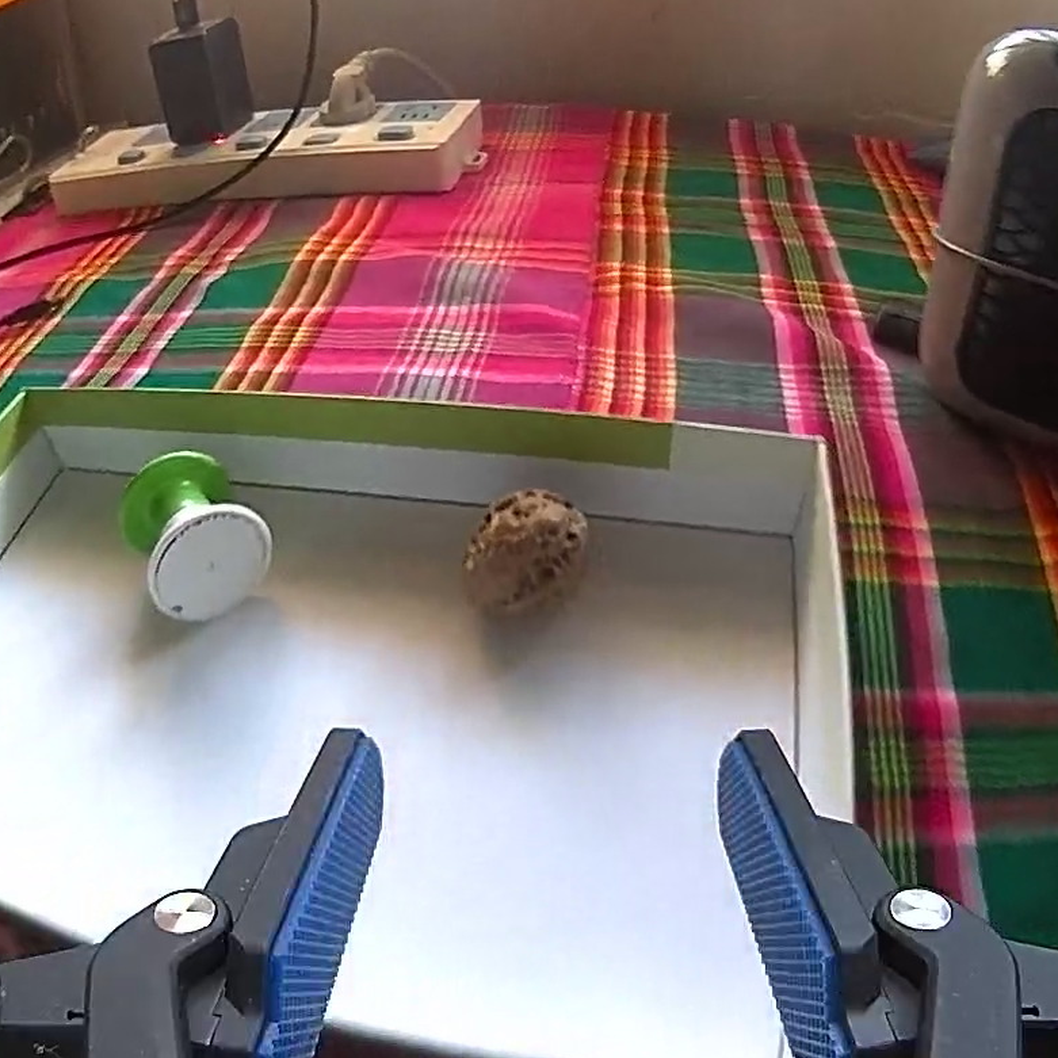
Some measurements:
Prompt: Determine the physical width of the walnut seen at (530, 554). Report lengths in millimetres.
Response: ~27 millimetres

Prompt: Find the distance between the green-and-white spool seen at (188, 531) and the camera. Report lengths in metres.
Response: ~0.186 metres

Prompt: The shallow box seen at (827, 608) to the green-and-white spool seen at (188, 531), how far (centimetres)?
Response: ~14.6 centimetres

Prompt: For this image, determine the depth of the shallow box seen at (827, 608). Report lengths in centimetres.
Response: ~16.9 centimetres

